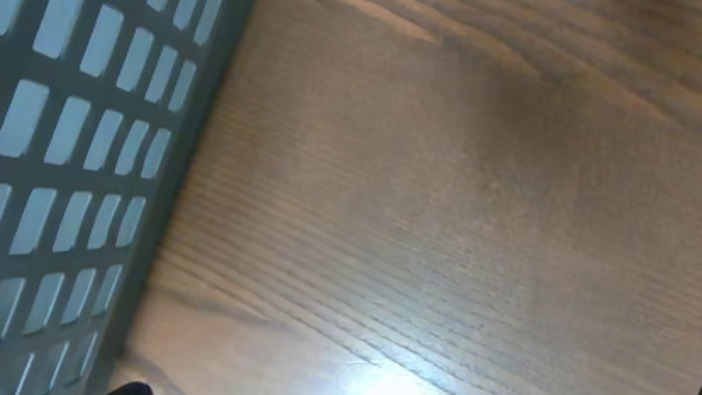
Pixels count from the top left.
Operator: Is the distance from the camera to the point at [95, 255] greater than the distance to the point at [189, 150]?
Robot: No.
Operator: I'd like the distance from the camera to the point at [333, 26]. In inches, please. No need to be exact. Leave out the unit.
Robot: 13
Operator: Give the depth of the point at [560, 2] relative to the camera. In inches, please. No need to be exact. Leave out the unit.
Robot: 12
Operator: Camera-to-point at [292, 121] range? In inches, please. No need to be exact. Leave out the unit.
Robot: 13
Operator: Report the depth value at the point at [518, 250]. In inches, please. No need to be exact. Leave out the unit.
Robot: 11
